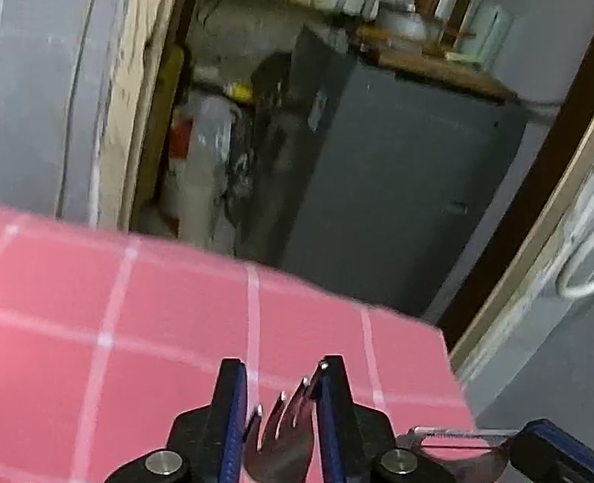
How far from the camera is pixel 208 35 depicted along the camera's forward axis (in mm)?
1664

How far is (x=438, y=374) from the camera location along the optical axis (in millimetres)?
404

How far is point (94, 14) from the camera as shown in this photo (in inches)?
18.18

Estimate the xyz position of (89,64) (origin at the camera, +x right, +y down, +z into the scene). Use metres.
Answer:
(-0.246, -0.214, 0.494)

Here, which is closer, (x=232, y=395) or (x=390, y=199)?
(x=232, y=395)

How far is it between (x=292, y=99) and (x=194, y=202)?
0.540 meters

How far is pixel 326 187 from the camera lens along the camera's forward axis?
1.026 m

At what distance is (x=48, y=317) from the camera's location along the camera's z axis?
278 millimetres

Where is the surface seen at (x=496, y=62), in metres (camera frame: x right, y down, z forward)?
(0.592, -0.529, 1.222)

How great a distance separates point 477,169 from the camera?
3.472 ft

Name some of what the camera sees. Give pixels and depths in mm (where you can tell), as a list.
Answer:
- steel fork [284, 444]: 124 mm
- grey cabinet [389, 181]: 1037 mm
- cloth [46, 349]: 261 mm
- peeler [457, 440]

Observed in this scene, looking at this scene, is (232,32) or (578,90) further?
(232,32)

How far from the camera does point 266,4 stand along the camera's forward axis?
5.357ft

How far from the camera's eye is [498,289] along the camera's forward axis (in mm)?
824

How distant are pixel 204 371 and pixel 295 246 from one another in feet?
2.683

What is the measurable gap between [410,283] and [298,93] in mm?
586

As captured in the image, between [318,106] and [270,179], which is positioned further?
[270,179]

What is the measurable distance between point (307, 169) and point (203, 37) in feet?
3.136
